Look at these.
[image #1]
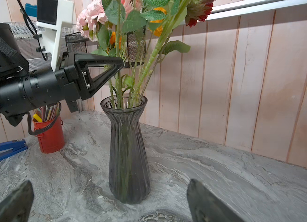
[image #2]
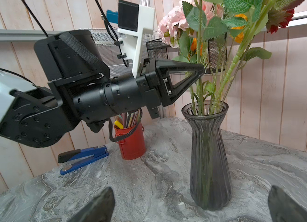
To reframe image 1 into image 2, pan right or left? left
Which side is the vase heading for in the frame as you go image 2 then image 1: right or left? left
